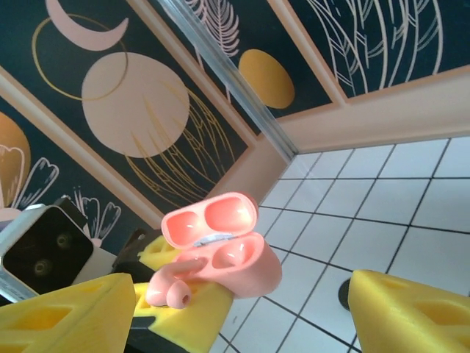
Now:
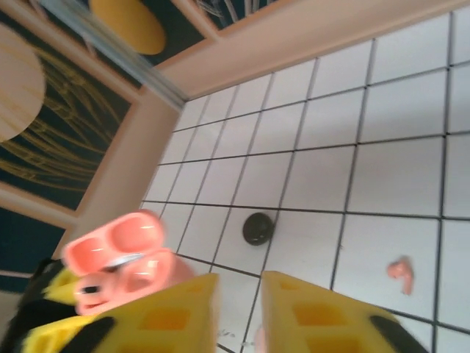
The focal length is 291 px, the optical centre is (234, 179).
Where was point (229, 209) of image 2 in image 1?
[325, 267]
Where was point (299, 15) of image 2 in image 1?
[436, 96]
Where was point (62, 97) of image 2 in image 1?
[197, 131]
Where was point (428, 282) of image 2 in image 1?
out of view
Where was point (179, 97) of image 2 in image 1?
[290, 149]
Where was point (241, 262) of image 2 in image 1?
[330, 323]
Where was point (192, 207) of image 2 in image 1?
[286, 254]
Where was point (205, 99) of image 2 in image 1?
[316, 156]
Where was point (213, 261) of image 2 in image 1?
[299, 313]
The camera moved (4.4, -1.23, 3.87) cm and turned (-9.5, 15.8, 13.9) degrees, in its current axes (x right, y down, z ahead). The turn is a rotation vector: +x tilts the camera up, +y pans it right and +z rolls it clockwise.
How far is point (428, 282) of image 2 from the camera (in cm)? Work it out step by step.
Match in image 1: out of view, so can't triangulate
Depth ≈ 27.4 cm
